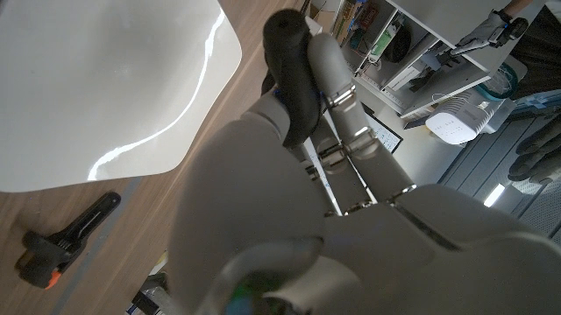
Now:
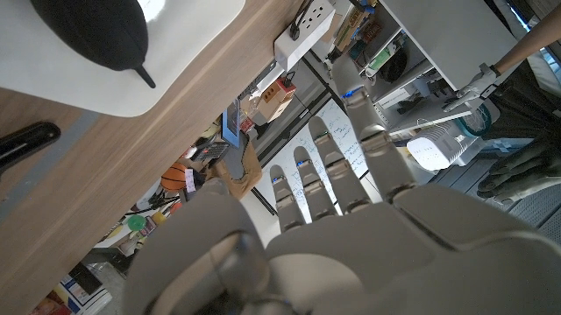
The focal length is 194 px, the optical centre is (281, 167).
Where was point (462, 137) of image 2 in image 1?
[486, 104]
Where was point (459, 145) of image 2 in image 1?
[484, 112]
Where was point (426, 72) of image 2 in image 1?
[432, 46]
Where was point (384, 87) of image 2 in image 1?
[391, 69]
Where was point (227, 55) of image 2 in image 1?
[232, 97]
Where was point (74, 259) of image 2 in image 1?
[135, 288]
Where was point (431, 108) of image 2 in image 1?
[446, 80]
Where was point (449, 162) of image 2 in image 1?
[475, 132]
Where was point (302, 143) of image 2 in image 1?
hidden
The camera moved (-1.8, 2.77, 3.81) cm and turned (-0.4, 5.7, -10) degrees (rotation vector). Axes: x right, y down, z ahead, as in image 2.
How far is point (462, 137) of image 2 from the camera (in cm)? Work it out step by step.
Same point in image 1: (486, 104)
Lens distortion: small
Without the rotation = (486, 104) rotated by (0.4, -5.7, 10) degrees = (456, 140)
Disparity in x = 456 - 462 = -6 px, too small to triangulate
Estimated depth ≈ 144.6 cm
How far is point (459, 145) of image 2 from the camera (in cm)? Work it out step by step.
Same point in image 1: (484, 112)
Lens distortion: small
Without the rotation = (484, 112) rotated by (0.4, -5.7, 10) degrees = (453, 147)
Disparity in x = 453 - 459 = -6 px, too small to triangulate
Estimated depth ≈ 144.9 cm
